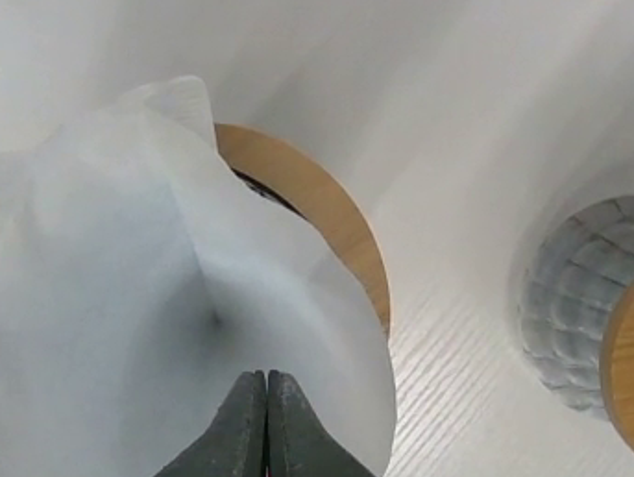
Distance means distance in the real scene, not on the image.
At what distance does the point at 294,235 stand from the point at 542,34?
242 millimetres

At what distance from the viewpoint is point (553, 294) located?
334 mm

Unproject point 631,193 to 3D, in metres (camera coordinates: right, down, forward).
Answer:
(0.153, -0.021, 0.365)

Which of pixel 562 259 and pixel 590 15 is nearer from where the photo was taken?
pixel 562 259

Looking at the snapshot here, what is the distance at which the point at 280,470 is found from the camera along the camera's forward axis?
0.090m

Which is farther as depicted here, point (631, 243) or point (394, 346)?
point (394, 346)

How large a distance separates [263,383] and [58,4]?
0.287 m

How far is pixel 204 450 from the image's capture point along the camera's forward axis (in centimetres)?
9.6

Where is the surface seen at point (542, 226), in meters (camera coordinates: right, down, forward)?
(0.111, -0.005, 0.365)

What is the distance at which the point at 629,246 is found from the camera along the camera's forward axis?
0.310 meters

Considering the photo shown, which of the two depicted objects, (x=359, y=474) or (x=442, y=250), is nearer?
(x=359, y=474)

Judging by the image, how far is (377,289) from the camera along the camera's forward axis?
224mm

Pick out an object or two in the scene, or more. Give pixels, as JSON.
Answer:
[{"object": "coffee filter", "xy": [100, 322]}]

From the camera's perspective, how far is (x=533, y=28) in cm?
36.0

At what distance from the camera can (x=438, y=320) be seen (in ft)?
1.203

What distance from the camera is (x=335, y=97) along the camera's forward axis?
35.9 cm

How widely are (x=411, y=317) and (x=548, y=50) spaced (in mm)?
143

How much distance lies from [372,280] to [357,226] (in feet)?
0.056
